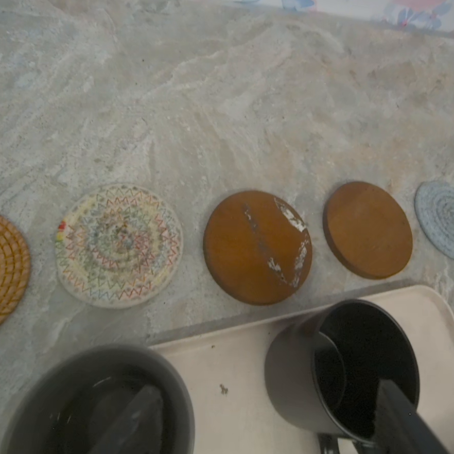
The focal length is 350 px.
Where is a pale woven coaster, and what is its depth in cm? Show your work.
Pixel: (119, 245)
Edge pixels: (119, 184), (119, 308)
Size in pixels = 308 - 184 = 124 px
Real size ~ 10.5 cm
Depth = focal length * real size / size in pixels = 350 * 10.5 / 124 = 29.6 cm
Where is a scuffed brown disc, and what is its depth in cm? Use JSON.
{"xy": [256, 247], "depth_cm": 33.4}
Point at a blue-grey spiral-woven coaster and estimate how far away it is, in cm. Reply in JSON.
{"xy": [451, 220], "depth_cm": 44.0}
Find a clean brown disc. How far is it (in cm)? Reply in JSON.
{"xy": [367, 229], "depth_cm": 38.6}
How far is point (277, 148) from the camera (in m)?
0.409
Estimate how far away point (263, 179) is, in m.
0.385
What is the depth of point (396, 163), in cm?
46.2
